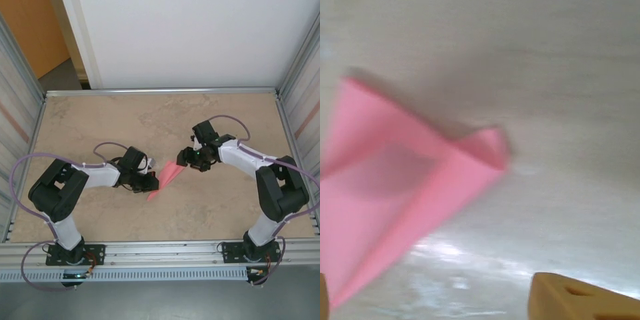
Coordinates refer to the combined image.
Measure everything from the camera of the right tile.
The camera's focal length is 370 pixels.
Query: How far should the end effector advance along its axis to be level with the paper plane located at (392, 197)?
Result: 7 centimeters.
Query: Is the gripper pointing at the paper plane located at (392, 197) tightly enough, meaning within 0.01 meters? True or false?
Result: False.
